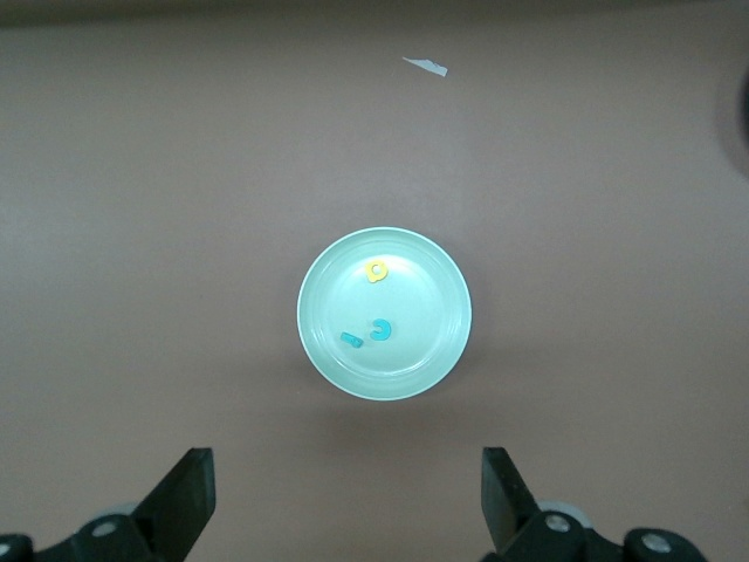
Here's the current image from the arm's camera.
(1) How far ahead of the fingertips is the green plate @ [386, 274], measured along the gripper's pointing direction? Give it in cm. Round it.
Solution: 37
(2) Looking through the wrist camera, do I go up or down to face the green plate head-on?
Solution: up
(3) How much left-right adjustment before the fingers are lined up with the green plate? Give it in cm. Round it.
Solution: 2 right
